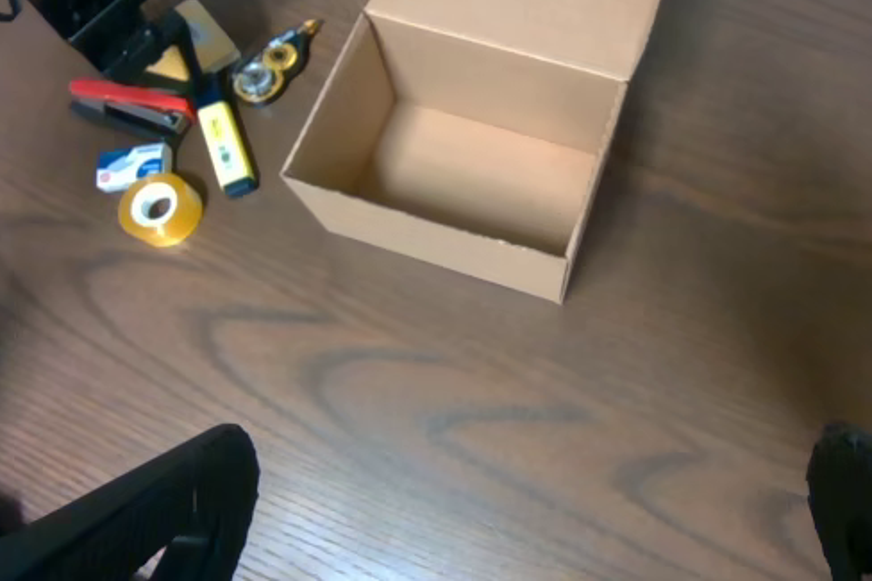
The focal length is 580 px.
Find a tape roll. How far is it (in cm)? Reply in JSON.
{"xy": [161, 206], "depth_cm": 45.5}
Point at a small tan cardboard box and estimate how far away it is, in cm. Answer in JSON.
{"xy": [444, 168], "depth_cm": 47.3}
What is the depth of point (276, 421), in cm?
41.0
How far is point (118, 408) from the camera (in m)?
0.41
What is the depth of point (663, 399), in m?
0.41
